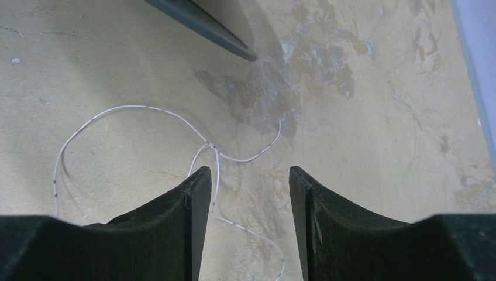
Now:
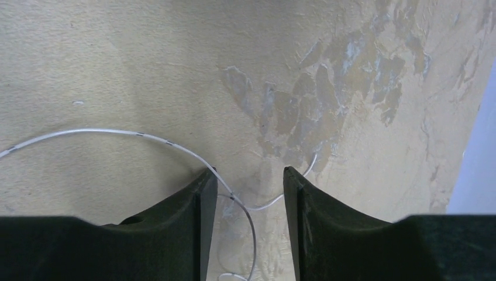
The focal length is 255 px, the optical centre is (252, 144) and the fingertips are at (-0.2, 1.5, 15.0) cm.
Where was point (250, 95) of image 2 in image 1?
[216, 84]
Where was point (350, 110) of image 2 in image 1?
[302, 88]
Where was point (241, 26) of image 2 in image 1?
[201, 47]
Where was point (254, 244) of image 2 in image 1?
[248, 198]
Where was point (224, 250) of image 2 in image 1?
[222, 199]
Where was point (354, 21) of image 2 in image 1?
[281, 30]
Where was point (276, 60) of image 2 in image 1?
[229, 61]
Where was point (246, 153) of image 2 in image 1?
[222, 122]
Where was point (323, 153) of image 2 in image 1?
[289, 122]
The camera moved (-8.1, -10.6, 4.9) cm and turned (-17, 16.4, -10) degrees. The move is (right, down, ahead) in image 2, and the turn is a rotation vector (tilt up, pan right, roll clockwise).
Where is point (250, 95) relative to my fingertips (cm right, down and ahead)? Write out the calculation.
In image 1: (216, 84)
Lens distortion: small
Without the rotation = (216, 84) rotated by (17, -16.4, 10) degrees = (147, -29)
Disparity in y = -29 − 95 = -124 px
Pixels from centre = -29 − 144 = -173 px
Depth = (focal length × move down − pixels from centre × move ahead) ÷ disparity = (255 × (-10.6) − (-173) × 4.9) ÷ (-124) = (-2703 − (-847.7)) ÷ (-124) = -1855.3 ÷ (-124) = 15.0 cm
Right of the camera = (x − centre x) × depth ÷ focal length = (250 − 252) × 15.0 ÷ 255 = -0.1 cm
Down from the camera = (y − centre y) × depth ÷ focal length = (95 − 144) × 15.0 ÷ 255 = -2.9 cm
Offset = (right, down, depth) − fingertips = (-0.1, -2.9, 15.0) − (-0.2, 1.5, 15.0) = (0.1, -4.4, 0.0) cm
Would closing now pinch that exact spot? no
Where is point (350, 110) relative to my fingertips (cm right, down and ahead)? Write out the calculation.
In image 1: (302, 88)
Lens distortion: small
Without the rotation = (302, 88) rotated by (17, -16.4, 10) degrees = (246, 7)
Disparity in x = 246 − 350 = -104 px
Pixels from centre = 246 − 252 = -6 px
Depth = (focal length × move right − pixels from centre × move ahead) ÷ disparity = (255 × (-8.1) − (-6) × 4.9) ÷ (-104) = (-2065.5 − (-29.4)) ÷ (-104) = -2036.1 ÷ (-104) = 19.6 cm
Right of the camera = (x − centre x) × depth ÷ focal length = (350 − 252) × 19.6 ÷ 255 = 7.5 cm
Down from the camera = (y − centre y) × depth ÷ focal length = (110 − 144) × 19.6 ÷ 255 = -2.6 cm
Offset = (right, down, depth) − fingertips = (7.5, -2.6, 19.6) − (-0.2, 1.5, 15.0) = (7.7, -4.1, 4.6) cm
Would closing now pinch that exact spot? no
